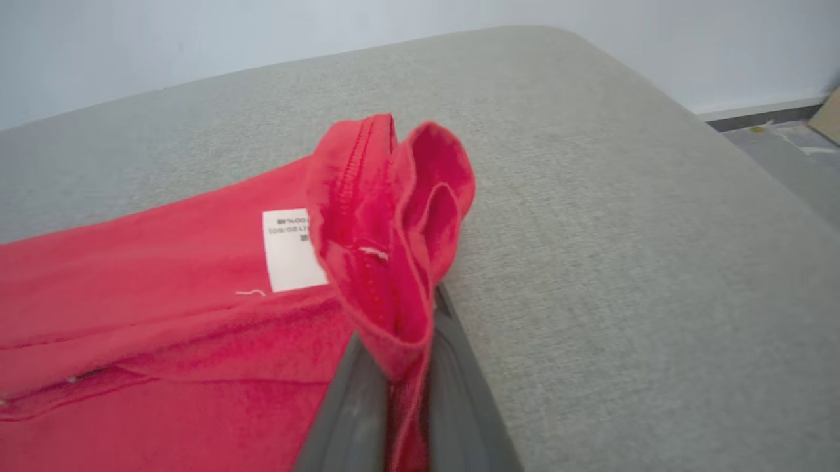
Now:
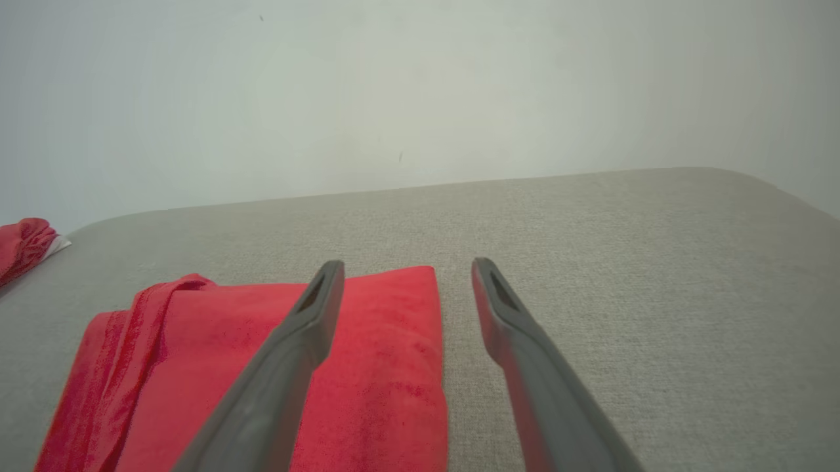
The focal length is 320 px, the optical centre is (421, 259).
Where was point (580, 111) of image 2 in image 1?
out of view
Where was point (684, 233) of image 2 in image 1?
[437, 113]
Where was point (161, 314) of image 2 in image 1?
moved
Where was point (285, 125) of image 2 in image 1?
out of view
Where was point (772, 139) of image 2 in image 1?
out of view
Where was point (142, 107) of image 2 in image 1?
out of view
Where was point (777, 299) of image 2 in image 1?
[504, 185]
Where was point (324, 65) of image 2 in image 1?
out of view
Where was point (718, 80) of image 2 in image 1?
out of view
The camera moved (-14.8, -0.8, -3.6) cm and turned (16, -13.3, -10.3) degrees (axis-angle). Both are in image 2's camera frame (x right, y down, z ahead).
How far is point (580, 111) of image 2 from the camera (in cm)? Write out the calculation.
In image 1: out of view, so can't triangulate
Estimated depth ≈ 51.3 cm
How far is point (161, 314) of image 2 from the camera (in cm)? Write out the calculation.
In image 1: it moved, so can't triangulate
Estimated depth ≈ 18.5 cm
